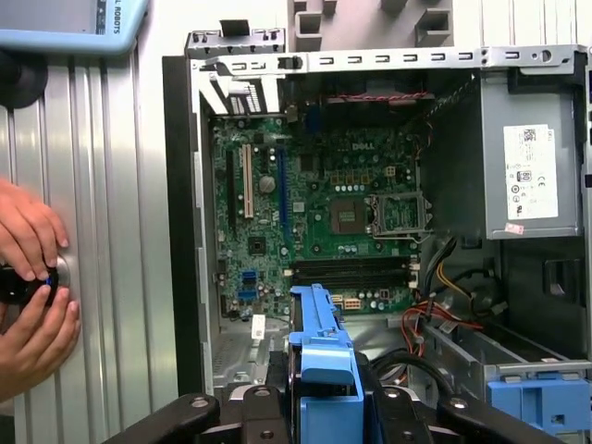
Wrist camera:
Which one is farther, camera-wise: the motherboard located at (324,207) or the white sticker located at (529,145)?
The motherboard.
